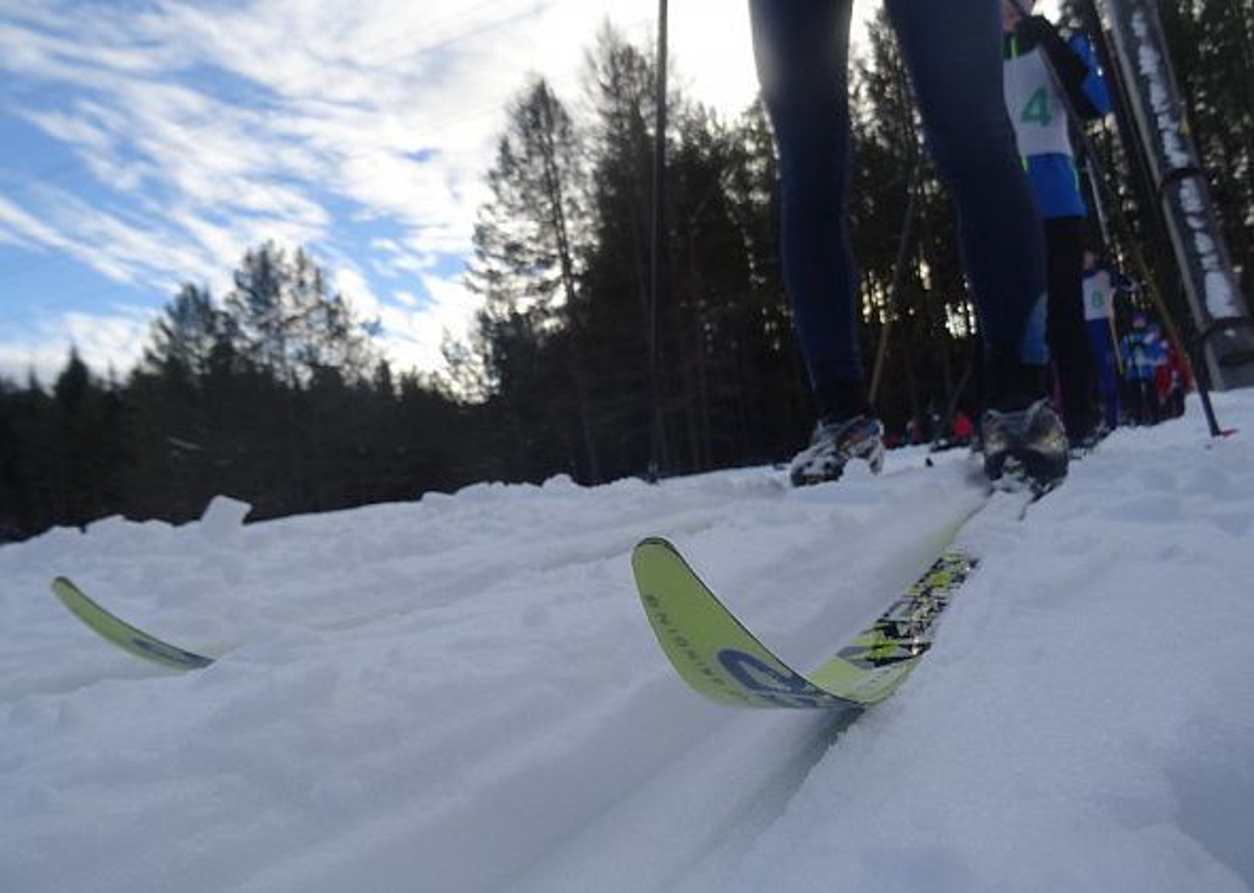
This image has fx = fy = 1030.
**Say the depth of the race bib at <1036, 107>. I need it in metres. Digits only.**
3.63

